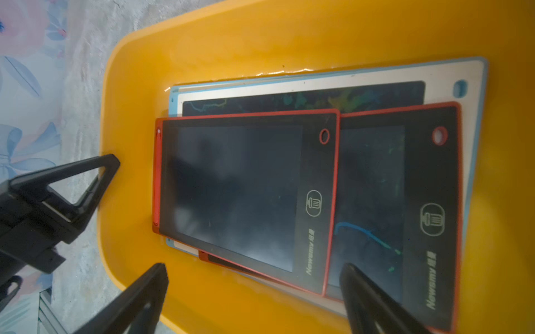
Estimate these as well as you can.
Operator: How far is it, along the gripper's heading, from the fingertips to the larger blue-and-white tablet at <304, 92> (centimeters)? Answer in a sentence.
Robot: Looking down the gripper's axis, the fingertips are behind the larger blue-and-white tablet at <304, 92> by 10.5 cm.
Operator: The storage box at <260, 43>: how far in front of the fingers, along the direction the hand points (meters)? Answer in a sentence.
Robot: The axial distance from the jaws to the storage box at <260, 43> is 0.116 m.
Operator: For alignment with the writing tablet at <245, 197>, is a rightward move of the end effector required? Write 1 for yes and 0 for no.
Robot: 0
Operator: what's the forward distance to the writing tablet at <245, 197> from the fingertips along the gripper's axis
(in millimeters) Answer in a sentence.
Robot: The fingertips would come level with the writing tablet at <245, 197> after a forward move of 87 mm.
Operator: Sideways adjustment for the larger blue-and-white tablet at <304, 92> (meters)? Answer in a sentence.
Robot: The sideways correction needed to align the end effector with the larger blue-and-white tablet at <304, 92> is 0.039 m right.
